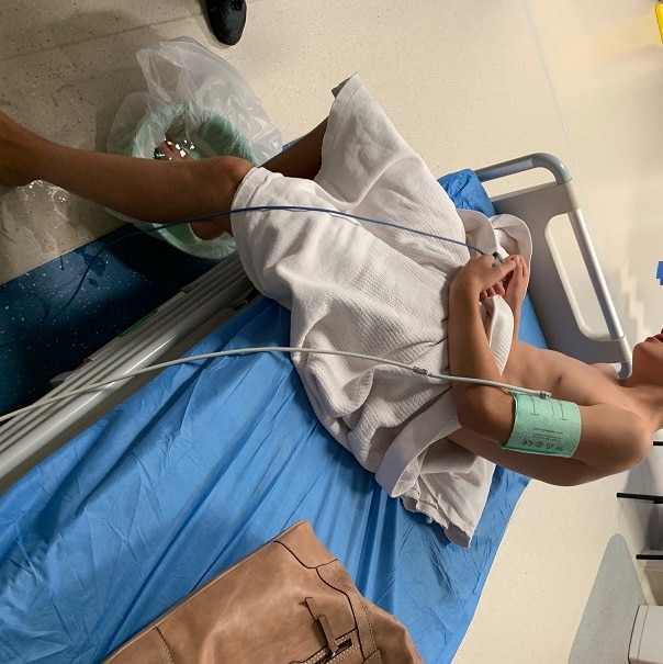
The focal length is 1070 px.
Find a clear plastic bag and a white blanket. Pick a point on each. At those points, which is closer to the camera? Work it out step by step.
Clear plastic bag: pixel (192, 121), depth ≈ 216.7 cm
White blanket: pixel (378, 303), depth ≈ 186.0 cm
Depths: 186.0 < 216.7
Closer: white blanket
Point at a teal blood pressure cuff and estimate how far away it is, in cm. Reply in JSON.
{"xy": [544, 426], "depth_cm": 172.1}
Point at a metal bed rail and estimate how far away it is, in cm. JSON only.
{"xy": [550, 267], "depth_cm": 247.4}
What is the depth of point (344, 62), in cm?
275.2
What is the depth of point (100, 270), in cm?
209.1
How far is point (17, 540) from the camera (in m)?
1.55
